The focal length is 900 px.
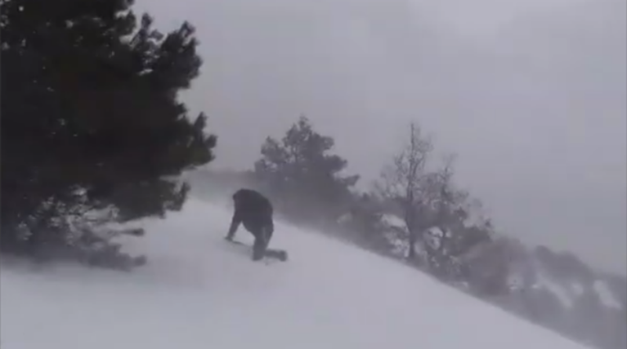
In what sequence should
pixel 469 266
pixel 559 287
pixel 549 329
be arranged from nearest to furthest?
pixel 549 329, pixel 469 266, pixel 559 287

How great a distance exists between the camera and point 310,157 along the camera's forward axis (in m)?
37.0

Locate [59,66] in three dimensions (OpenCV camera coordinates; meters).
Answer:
(-2.85, -1.21, 10.09)

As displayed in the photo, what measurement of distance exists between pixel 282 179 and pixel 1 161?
85.9 feet

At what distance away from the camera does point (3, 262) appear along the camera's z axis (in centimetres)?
981

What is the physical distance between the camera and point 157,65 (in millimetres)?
11109

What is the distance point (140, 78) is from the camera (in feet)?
35.2

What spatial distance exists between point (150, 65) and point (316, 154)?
25.9 metres

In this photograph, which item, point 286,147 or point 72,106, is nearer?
point 72,106

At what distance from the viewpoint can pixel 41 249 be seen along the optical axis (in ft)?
35.1

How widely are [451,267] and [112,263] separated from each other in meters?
25.1

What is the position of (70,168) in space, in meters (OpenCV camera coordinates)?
(-2.76, -0.07, 10.23)

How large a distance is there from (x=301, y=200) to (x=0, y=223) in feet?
81.8

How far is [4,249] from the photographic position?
33.3 ft

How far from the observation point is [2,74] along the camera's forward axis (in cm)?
952

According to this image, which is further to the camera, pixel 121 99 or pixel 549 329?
pixel 549 329

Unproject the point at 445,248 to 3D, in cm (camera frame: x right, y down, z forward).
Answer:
(520, 290, 3544)

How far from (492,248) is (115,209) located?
30.0 metres

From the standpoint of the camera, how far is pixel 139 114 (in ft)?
34.5

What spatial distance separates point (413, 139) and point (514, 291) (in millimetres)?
8872

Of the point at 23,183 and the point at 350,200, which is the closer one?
the point at 23,183

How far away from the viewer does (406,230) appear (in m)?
35.6

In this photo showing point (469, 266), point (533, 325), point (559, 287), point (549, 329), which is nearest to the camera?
point (533, 325)
